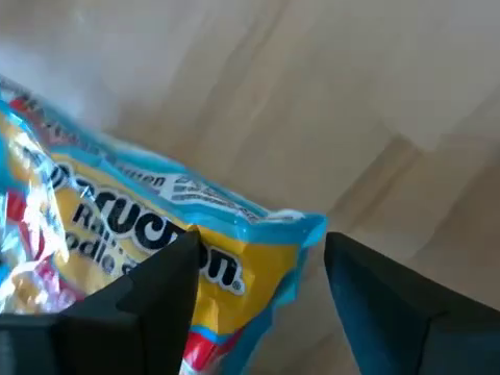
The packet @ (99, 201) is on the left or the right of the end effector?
left

